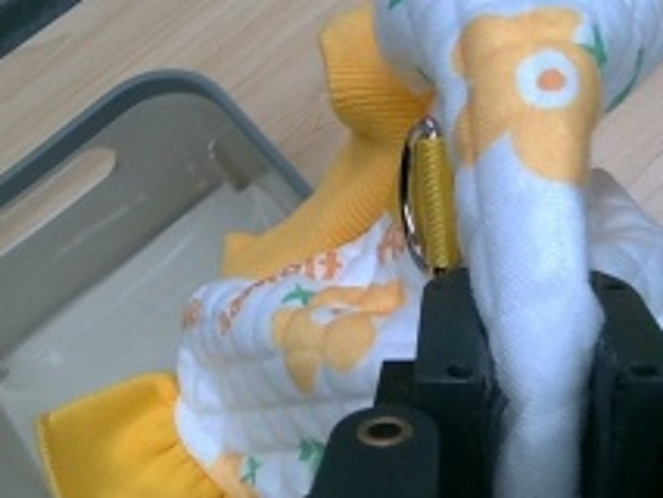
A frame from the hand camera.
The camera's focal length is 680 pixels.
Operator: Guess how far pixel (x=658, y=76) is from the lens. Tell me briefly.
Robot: It's roughly 0.35m from the lens.
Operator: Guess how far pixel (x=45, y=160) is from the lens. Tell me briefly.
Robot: It's roughly 0.32m from the lens.
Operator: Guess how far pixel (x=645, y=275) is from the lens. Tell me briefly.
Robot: It's roughly 0.11m from the lens.
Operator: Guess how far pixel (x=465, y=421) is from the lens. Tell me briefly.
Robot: It's roughly 0.07m from the lens.
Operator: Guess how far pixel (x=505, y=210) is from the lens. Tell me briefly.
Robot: It's roughly 0.09m from the lens.
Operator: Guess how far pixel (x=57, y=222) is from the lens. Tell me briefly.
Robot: It's roughly 0.35m from the lens.
